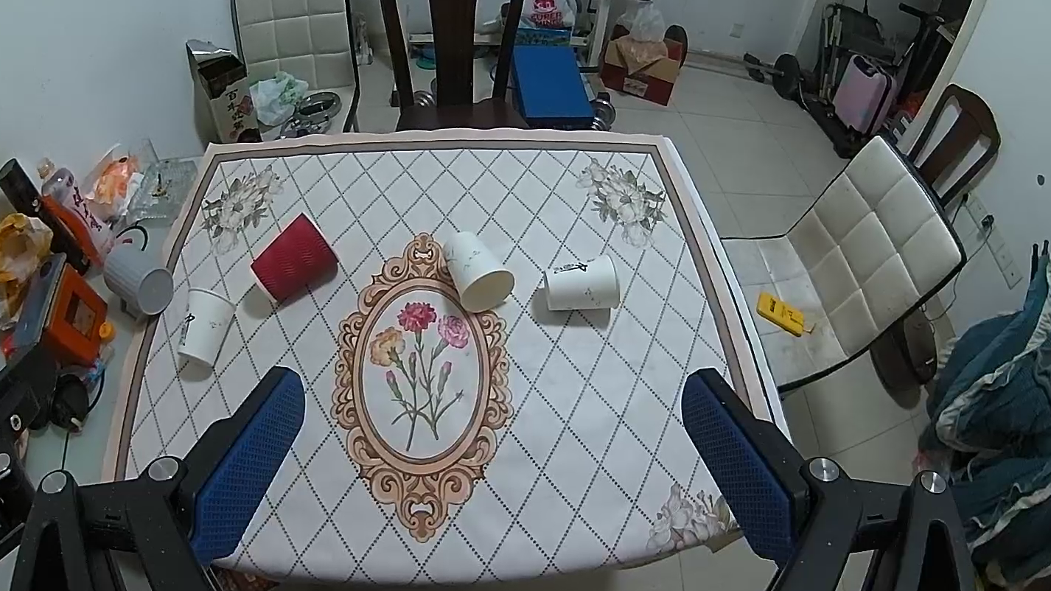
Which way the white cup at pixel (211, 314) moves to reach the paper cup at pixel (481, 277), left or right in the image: right.
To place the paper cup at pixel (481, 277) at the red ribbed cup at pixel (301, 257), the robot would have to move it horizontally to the left in the image.
